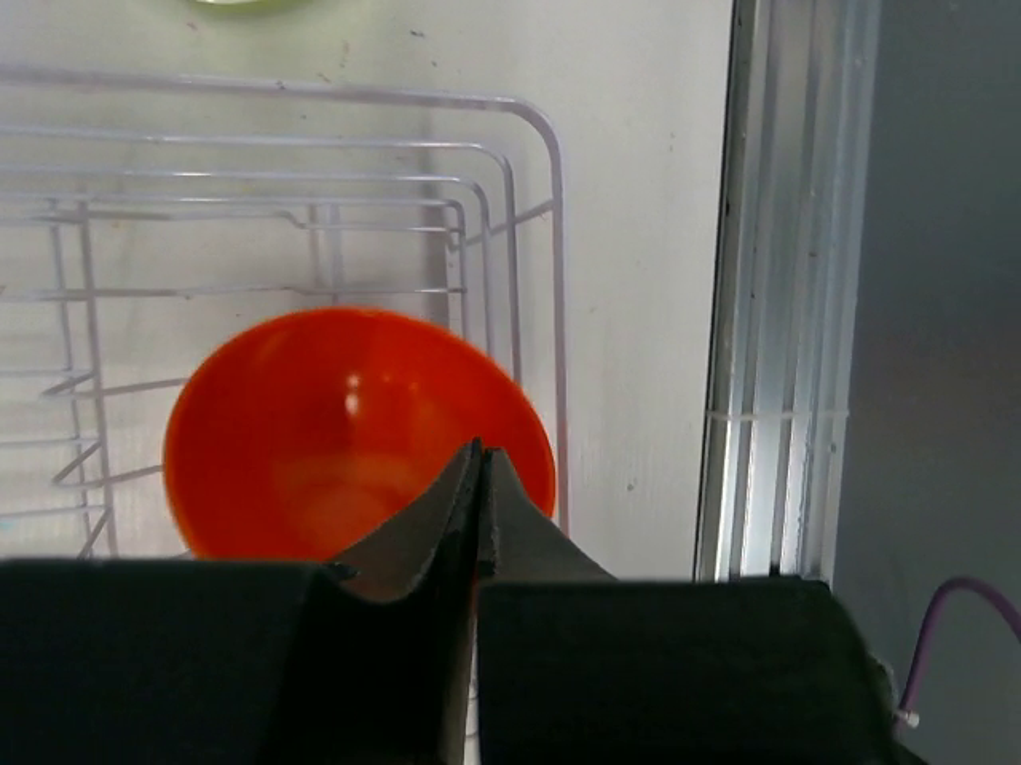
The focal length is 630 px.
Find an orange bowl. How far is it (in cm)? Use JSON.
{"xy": [327, 415], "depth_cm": 21.9}
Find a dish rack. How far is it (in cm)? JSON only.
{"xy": [179, 211], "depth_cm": 28.6}
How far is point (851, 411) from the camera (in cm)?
40.0
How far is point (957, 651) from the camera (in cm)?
44.3
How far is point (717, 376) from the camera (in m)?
0.37
